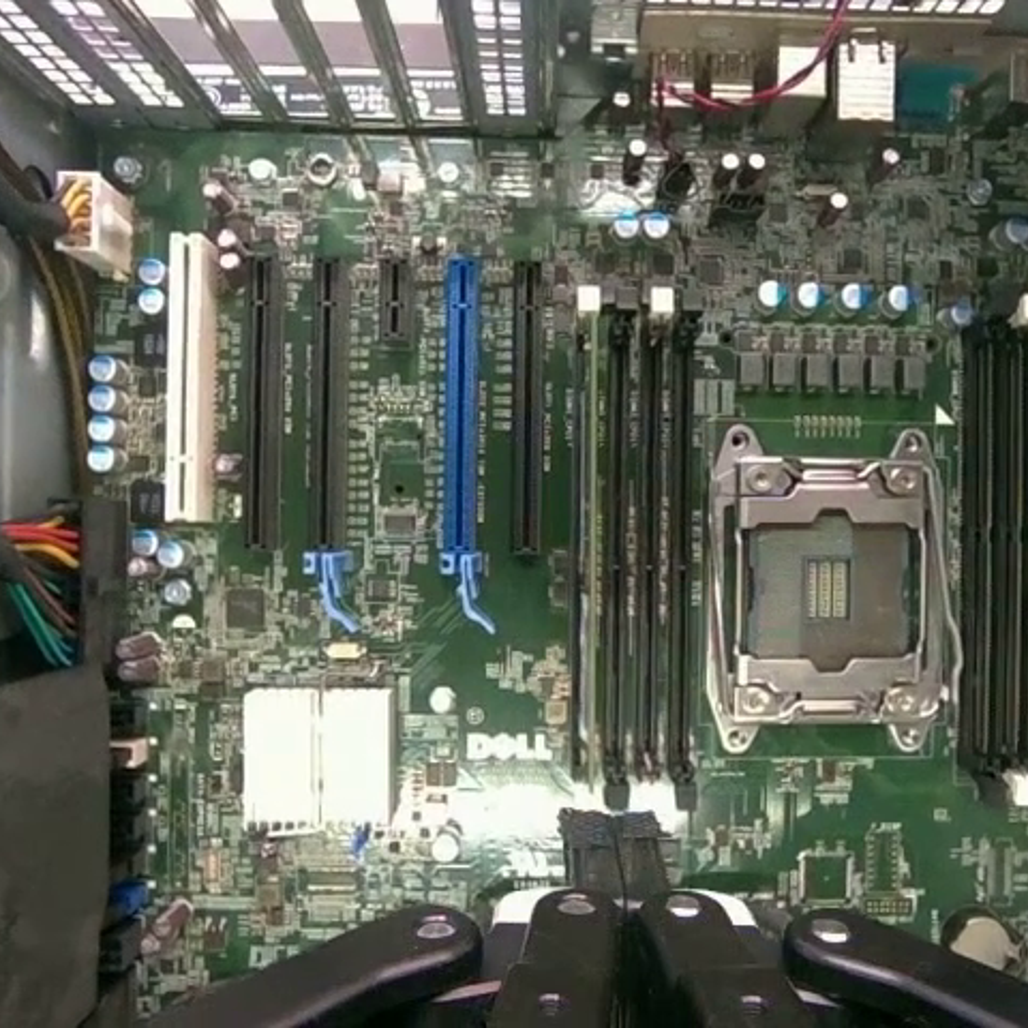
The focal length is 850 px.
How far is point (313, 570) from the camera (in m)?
0.25
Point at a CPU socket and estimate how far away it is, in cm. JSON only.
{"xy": [825, 572], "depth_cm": 26.8}
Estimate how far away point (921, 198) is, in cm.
27.3
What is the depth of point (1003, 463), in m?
0.27
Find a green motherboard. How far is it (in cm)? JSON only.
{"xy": [397, 673], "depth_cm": 26.5}
